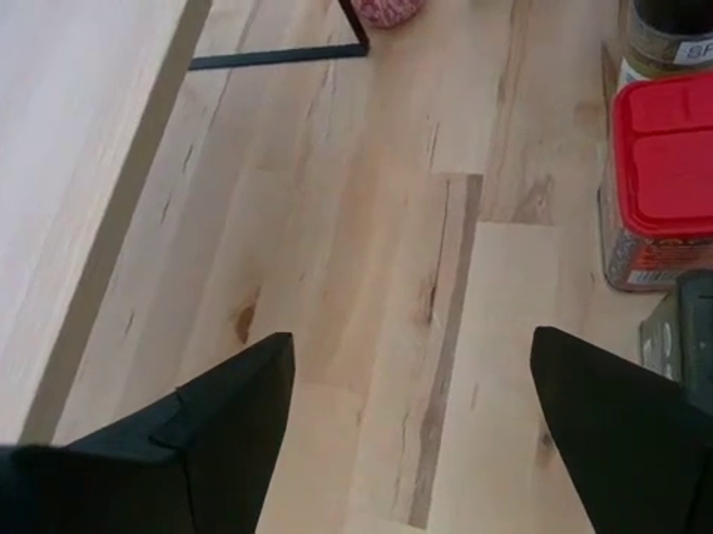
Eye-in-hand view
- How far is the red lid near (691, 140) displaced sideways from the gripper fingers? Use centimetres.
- Right 10.5 centimetres
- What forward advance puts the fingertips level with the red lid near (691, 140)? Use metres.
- 0.083 metres
